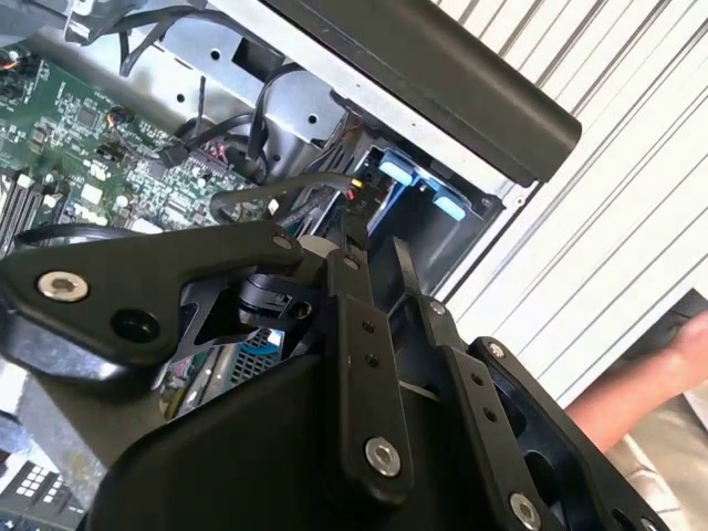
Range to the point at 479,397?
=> That's 8.6 cm.
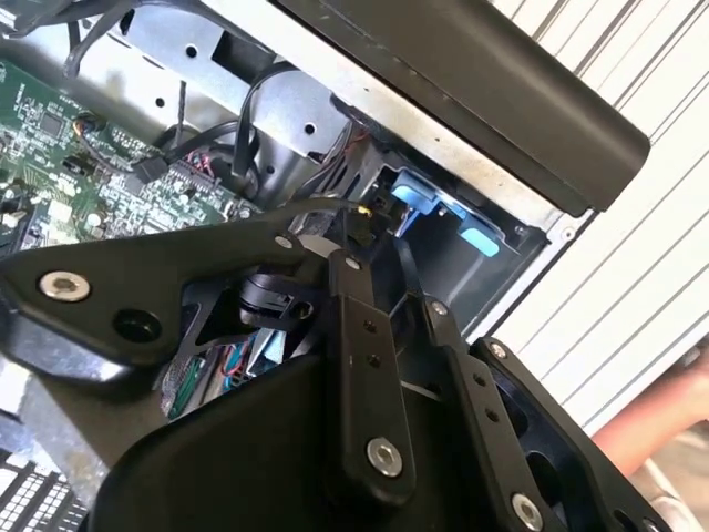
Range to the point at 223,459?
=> That's 6.0 cm.
